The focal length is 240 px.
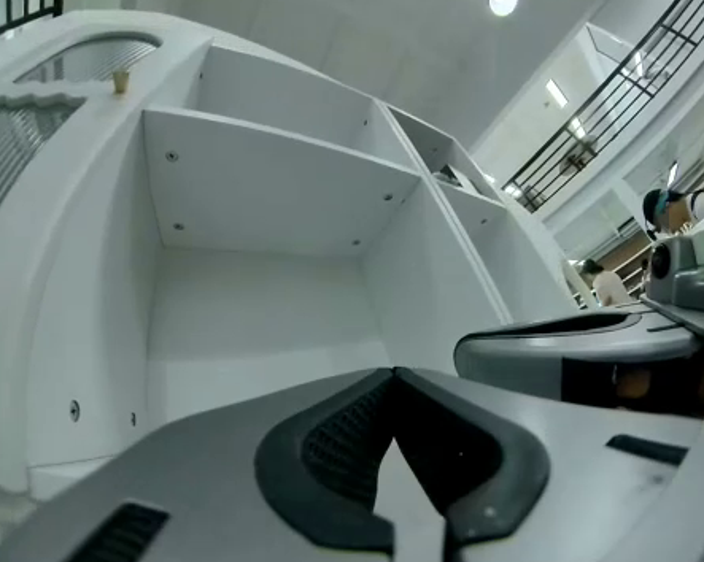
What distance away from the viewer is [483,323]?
266 millimetres

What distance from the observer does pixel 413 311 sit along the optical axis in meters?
0.369

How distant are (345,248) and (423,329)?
7.89 inches

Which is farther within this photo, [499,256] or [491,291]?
[499,256]

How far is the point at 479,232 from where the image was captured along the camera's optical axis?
0.522 metres

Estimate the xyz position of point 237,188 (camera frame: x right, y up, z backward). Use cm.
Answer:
(-14.6, 11.2, -27.8)

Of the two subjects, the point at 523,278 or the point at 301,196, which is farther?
the point at 523,278

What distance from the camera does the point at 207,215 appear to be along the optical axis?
0.984 feet

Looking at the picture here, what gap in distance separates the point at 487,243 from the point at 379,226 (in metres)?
0.314

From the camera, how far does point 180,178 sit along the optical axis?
0.798ft

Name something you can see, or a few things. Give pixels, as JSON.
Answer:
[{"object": "dark railing", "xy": [631, 70]}]

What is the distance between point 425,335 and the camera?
0.350m

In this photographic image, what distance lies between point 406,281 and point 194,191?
1.066 feet

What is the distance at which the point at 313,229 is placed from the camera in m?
0.378

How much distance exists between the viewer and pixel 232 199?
0.291 meters

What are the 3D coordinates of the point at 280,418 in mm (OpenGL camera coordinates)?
(-23, -42, -70)

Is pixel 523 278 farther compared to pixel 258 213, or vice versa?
pixel 523 278

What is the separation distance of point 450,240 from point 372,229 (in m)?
0.149
